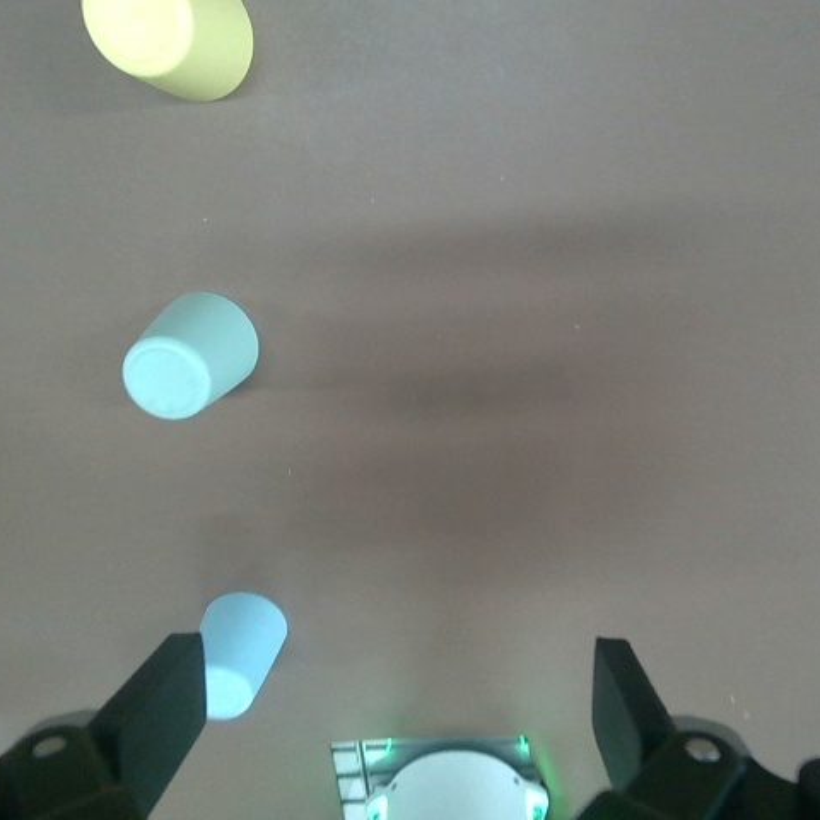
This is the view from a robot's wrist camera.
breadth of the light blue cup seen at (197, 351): 0.064 meters
